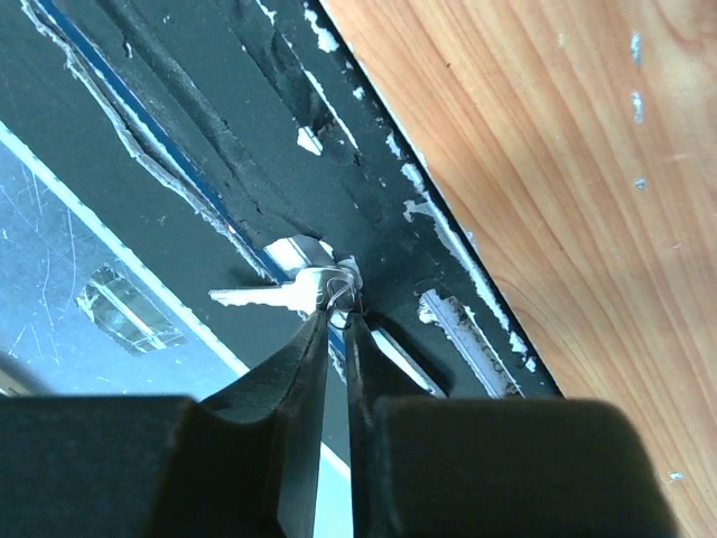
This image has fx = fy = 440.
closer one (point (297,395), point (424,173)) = Point (297,395)
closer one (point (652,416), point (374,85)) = Point (374,85)
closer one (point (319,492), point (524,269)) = Point (524,269)
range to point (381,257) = 13 cm
